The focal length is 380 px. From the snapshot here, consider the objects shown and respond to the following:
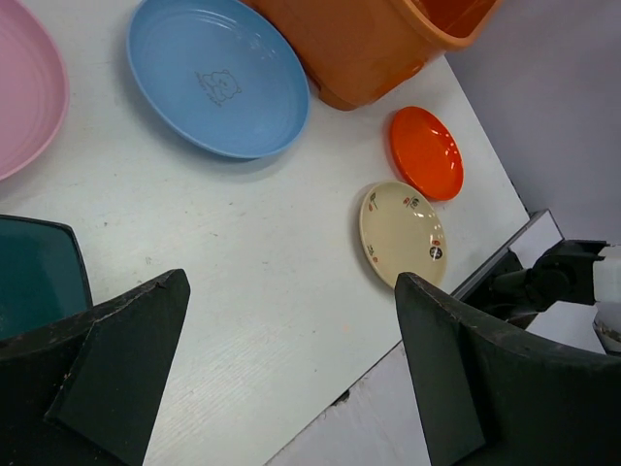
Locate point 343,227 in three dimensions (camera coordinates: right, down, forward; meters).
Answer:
(0.047, -0.011, 0.453)

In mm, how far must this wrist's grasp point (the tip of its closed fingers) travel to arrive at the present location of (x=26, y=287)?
214

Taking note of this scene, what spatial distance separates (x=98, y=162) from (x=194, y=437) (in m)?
0.243

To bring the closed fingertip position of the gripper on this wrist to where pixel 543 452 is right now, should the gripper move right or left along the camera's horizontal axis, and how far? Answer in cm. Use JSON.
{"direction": "right", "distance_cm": 4.5}

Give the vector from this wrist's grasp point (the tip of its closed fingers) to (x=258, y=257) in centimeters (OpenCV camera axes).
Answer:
(-3.9, 0.4, 23.3)

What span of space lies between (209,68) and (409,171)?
0.987 feet

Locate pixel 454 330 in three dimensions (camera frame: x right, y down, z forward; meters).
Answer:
(0.036, 0.022, 0.091)

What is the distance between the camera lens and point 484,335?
0.271 ft

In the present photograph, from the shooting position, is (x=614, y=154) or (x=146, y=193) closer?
(x=146, y=193)

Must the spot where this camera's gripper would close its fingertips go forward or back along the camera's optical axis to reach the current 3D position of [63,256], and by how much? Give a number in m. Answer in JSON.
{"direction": "forward", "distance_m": 0.123}

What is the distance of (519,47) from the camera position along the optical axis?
0.674 m

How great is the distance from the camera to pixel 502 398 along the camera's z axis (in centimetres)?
6.9

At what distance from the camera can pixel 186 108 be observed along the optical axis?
0.381m

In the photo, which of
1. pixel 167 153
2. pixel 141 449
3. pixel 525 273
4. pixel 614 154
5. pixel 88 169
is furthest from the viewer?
pixel 614 154

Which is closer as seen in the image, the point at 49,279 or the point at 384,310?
the point at 49,279

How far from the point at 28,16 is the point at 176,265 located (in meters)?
0.234

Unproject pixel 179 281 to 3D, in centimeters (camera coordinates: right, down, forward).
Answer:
(-4.6, 1.6, 14.1)

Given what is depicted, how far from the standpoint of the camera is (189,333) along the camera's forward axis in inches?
12.84

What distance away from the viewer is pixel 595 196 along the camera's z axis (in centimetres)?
68.3

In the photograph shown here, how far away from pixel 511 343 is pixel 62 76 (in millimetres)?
364

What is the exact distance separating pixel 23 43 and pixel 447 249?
0.533 meters

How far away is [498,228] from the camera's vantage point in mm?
641

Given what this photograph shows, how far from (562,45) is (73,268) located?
0.780 metres

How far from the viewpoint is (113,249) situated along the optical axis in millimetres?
312

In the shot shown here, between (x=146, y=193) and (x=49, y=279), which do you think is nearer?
(x=49, y=279)

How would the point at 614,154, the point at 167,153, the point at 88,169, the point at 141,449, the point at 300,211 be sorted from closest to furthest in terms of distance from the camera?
the point at 141,449 < the point at 88,169 < the point at 167,153 < the point at 300,211 < the point at 614,154

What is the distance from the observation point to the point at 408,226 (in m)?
0.509
